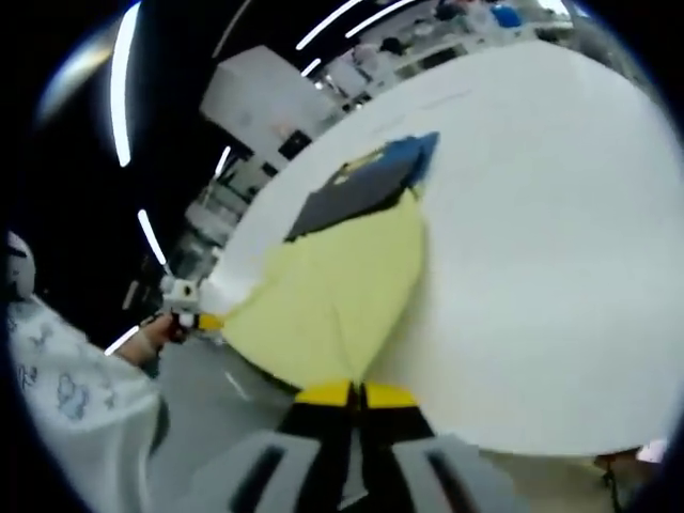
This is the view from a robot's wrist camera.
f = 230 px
> What's the distance to the spot at pixel (267,198) from the camera position (m)? Answer in a sentence.
It's 1.184 meters away.
> Please compare the spot at pixel (486,311) and the spot at pixel (539,332) and say which is nearer to the camera. Tell me briefly.
Should be the spot at pixel (539,332).
> Could you figure out which of the spot at pixel (530,242) and the spot at pixel (367,293) is farther away? Answer in a sentence.
That would be the spot at pixel (367,293).
> Is the spot at pixel (234,168) more remote from the camera than the spot at pixel (193,298)? (Y/N)
Y.
